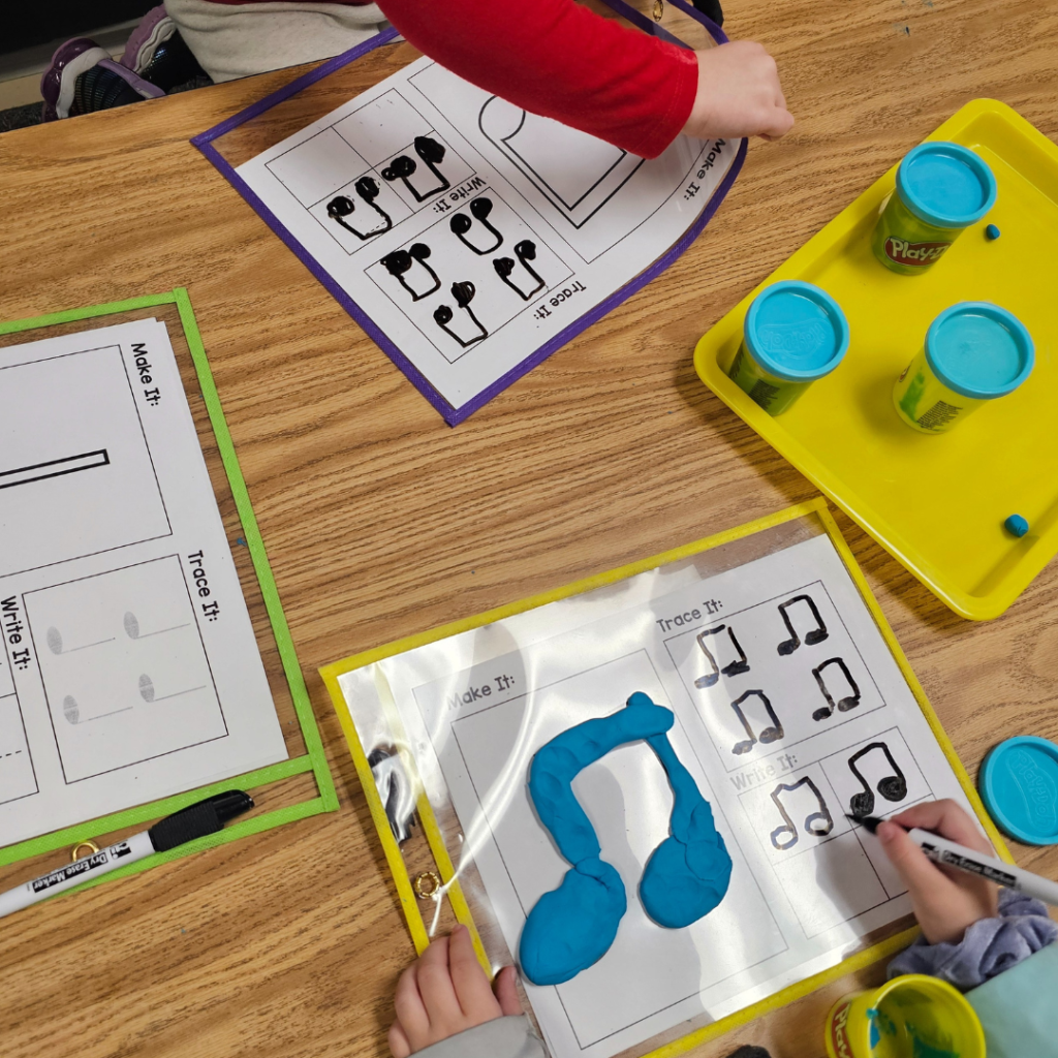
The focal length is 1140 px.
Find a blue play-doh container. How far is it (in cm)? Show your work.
Location: (963, 366)
Opposite edges: (901, 417), (1019, 319)
Size in the image = √((1019 - 901)² + (417 - 319)²) = 153 px
Real size ≈ 9.0 cm
Depth = focal length × real size / size in the image = 1140 × 9.0 / 153 = 67.1 cm
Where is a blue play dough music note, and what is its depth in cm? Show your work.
Location: (592, 878)
Opposite edges: (567, 979), (652, 703)
Size in the image = √((652 - 567)² + (979 - 703)²) = 289 px
Real size ≈ 15.1 cm
Depth = focal length × real size / size in the image = 1140 × 15.1 / 289 = 59.6 cm
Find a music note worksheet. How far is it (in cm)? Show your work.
Location: (473, 223)
Opposite edges: (253, 203), (697, 227)
Size in the image = √((697 - 253)² + (227 - 203)²) = 445 px
Real size ≈ 27.2 cm
Depth = focal length × real size / size in the image = 1140 × 27.2 / 445 = 69.7 cm
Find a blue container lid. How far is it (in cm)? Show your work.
Location: (796, 332)
Opposite edges: (753, 299), (839, 363)
Size in the image = √((839 - 753)² + (363 - 299)²) = 107 px
Real size ≈ 6.2 cm
Depth = focal length × real size / size in the image = 1140 × 6.2 / 107 = 66.1 cm
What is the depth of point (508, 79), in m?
0.655
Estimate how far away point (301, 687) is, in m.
0.610
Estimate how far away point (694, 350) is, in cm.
69.1
